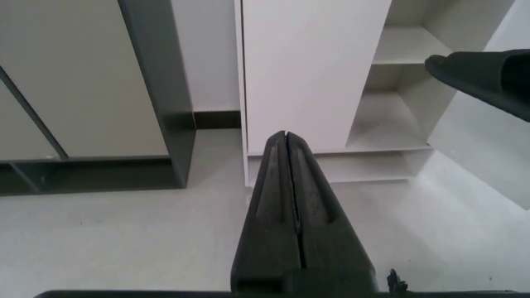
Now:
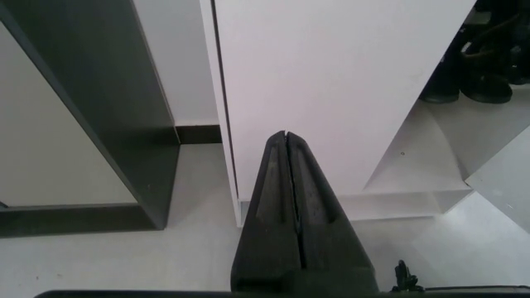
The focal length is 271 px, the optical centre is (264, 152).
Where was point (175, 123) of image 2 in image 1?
[194, 109]
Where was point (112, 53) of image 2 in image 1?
[160, 38]
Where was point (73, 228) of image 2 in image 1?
[111, 187]
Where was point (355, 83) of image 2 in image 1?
[329, 47]
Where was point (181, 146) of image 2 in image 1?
[197, 130]
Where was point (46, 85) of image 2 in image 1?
[129, 46]
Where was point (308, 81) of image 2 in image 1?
[298, 45]
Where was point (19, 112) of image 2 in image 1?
[105, 67]
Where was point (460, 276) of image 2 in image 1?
[429, 221]
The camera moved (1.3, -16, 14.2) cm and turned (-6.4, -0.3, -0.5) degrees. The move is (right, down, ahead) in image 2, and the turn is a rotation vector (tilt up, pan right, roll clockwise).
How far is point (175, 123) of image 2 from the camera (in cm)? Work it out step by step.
In image 1: (194, 109)
Lens distortion: small
Corrected for the turn = (194, 109) rotated by (6.4, 0.3, 0.5) degrees = (194, 77)
Parallax in y = 77 - 123 = -46 px
Pixels from centre = 77 - 152 = -75 px
Depth = (focal length * move down - pixels from centre * move ahead) / parallax = (271 * (-16) - (-75) * 14.2) / (-46) = (-4336 - (-1065)) / (-46) = -3271 / (-46) = 71.1 cm
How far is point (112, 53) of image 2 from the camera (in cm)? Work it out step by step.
In image 1: (160, 38)
Lens distortion: small
Corrected for the turn = (160, 38) rotated by (6.4, 0.3, 0.5) degrees = (157, 0)
Parallax in y = 0 - 53 = -53 px
Pixels from centre = 0 - 152 = -152 px
Depth = (focal length * move down - pixels from centre * move ahead) / parallax = (271 * (-16) - (-152) * 14.2) / (-53) = (-4336 - (-2158.4)) / (-53) = -2177.6 / (-53) = 41.1 cm
